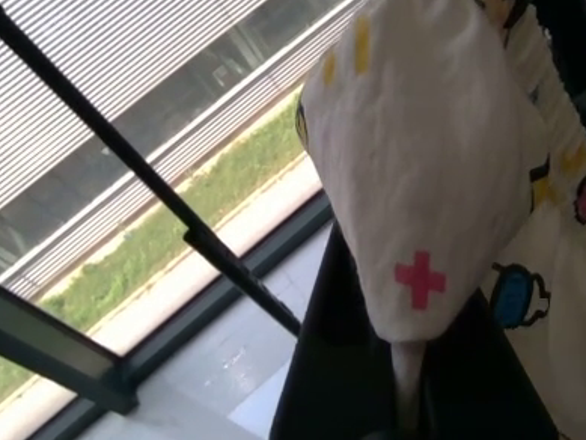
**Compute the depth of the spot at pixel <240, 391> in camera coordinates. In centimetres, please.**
Estimated at 118.9 cm.

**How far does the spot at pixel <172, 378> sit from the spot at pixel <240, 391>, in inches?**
It's about 8.7 in.

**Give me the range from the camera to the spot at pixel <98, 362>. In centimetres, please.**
It's 130.0 cm away.

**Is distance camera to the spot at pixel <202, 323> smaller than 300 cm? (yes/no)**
yes

